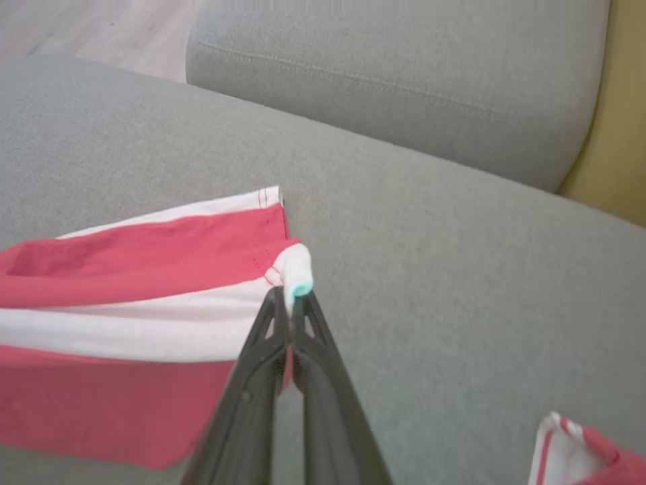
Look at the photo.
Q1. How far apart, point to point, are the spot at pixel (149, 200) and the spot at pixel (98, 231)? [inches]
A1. 2 in

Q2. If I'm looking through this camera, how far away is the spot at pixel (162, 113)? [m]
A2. 0.37 m

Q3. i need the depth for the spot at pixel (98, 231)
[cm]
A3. 27 cm

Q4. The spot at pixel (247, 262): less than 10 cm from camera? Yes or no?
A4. No

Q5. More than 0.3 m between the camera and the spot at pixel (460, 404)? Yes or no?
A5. No

